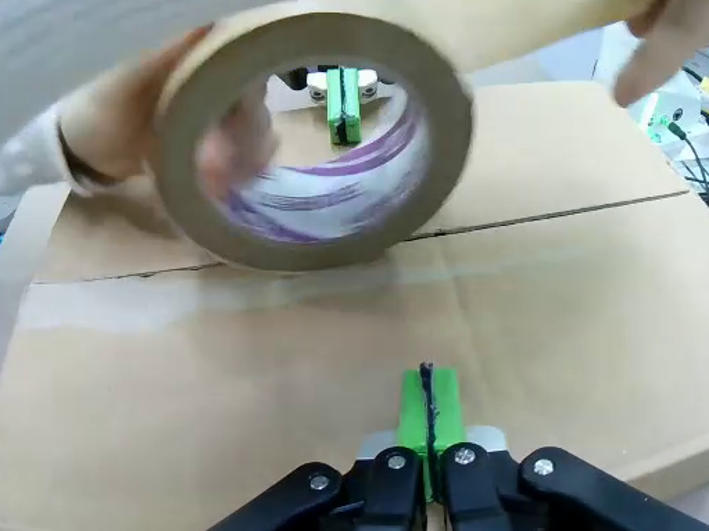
For this photo, is the spot at pixel (373, 323) or the spot at pixel (543, 131) closer to the camera? Tell me briefly.
It's the spot at pixel (373, 323).
What's the distance to the spot at pixel (323, 254) from the camera position? Tell me briefly.
19.5 cm or so.
What's the depth to the spot at pixel (539, 404)? Tell me briefly.
Estimated at 15.9 cm.
How far away from the viewer does the spot at pixel (10, 455) sit? Tell me briefly.
Its depth is about 15.7 cm.
Depth estimate for the spot at pixel (343, 386), please. Tell me briefly.
Around 17.1 cm.
The spot at pixel (121, 459) to the spot at pixel (539, 404), how far? Tell me briefly.
They're about 14.7 cm apart.
Please tell me the depth of the spot at pixel (121, 459) as seen from the camera. Tell me briefly.
It's 15.7 cm away.
Can you measure the spot at pixel (543, 131) to the spot at pixel (10, 455)? Tell me briefly.
Estimated: 30.6 cm.
